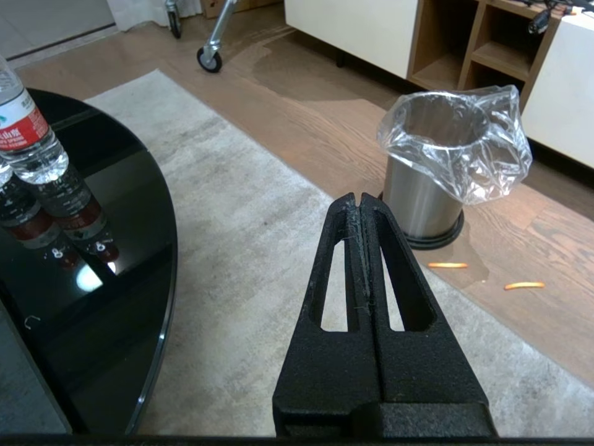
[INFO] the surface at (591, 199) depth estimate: 105.6 cm.
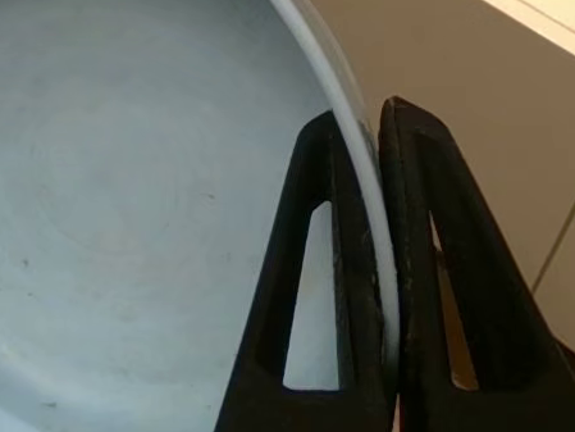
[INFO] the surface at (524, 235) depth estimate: 69.8 cm.
